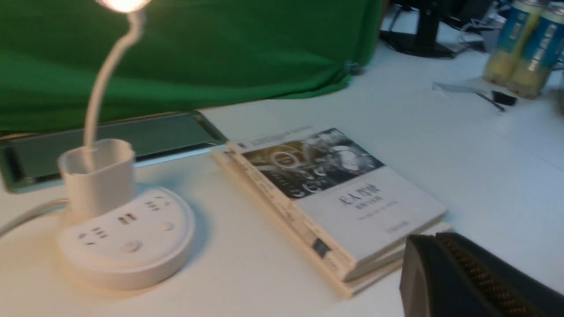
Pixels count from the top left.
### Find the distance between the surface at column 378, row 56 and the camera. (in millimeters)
1060 mm

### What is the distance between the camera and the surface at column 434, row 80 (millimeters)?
987 mm

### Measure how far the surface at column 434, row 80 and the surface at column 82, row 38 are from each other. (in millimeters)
786 mm

